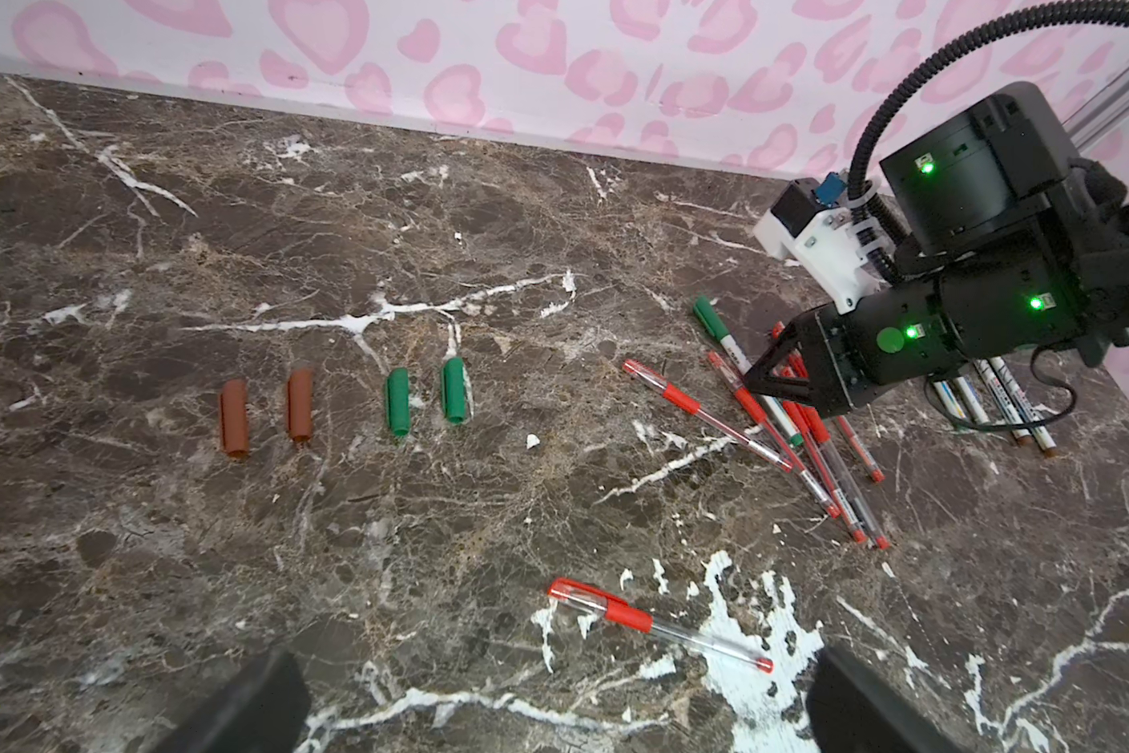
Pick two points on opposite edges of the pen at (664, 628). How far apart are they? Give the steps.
Physical span ≈ 15.0 cm
Edges: (551, 585), (772, 670)
Span in pixels = √((772 - 551)² + (670 - 585)²) = 237 px
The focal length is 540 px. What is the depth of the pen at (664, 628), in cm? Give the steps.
Depth = focal length · physical span / span in pixels = 540 · 15.0 / 237 = 34.2 cm
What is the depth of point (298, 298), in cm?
36.8
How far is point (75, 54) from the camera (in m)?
0.418
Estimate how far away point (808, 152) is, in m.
0.653
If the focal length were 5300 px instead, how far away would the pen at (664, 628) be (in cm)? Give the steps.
Depth = focal length · physical span / span in pixels = 5300 · 15.0 / 237 = 335.4 cm
